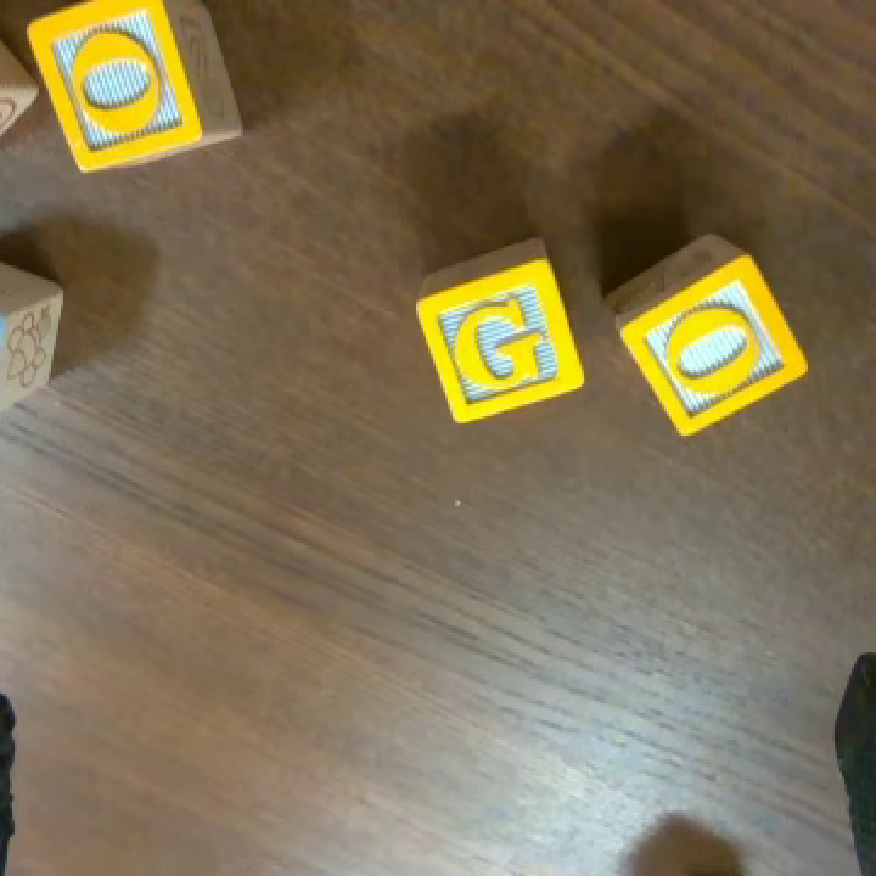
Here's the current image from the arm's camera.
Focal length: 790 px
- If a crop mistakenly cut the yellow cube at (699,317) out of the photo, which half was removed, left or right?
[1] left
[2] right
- [2] right
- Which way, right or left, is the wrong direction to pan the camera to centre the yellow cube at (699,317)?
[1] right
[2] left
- [2] left
